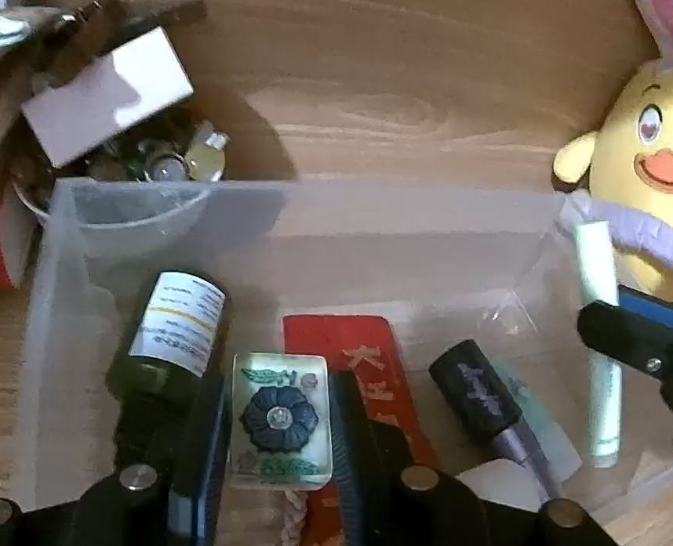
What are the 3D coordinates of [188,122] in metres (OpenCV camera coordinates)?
(-0.078, -0.081, 0.242)

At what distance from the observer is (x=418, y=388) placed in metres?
0.23

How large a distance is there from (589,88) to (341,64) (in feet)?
0.70

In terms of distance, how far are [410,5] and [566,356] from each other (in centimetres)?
22.7

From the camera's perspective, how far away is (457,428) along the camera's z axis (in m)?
0.21

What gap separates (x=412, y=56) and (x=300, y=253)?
15.9 cm

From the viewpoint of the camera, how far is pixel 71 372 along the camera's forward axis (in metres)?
0.14

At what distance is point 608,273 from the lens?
168mm

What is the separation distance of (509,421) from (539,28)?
0.26 metres

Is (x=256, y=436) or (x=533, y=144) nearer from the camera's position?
(x=256, y=436)

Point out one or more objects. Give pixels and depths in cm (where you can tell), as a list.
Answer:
- dark green bottle [172, 341]: 16.1 cm
- clear plastic bin [305, 212]
- dark tube [476, 394]: 19.5 cm
- red packet [361, 377]
- small clear block [277, 422]
- pale green tube [596, 260]: 16.9 cm

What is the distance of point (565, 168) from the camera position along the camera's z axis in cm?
36.4

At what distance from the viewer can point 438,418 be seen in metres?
0.21

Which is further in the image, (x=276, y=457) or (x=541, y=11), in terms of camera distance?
(x=541, y=11)

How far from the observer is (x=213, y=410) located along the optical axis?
96mm

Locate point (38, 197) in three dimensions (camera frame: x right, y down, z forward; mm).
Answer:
(-137, -35, 190)

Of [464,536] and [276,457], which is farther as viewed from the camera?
[276,457]

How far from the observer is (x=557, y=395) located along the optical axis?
0.797 feet
